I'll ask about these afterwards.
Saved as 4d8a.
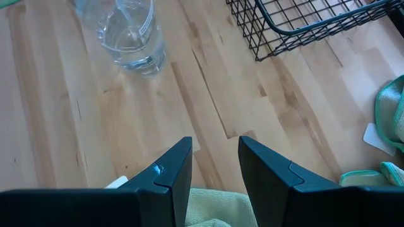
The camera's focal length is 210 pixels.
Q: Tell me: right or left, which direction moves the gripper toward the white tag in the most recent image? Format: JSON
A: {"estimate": "right"}
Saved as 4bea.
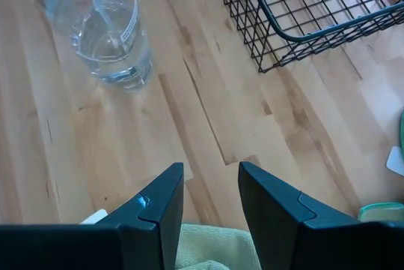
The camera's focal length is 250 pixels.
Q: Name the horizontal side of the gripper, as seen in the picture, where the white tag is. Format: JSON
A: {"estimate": "right"}
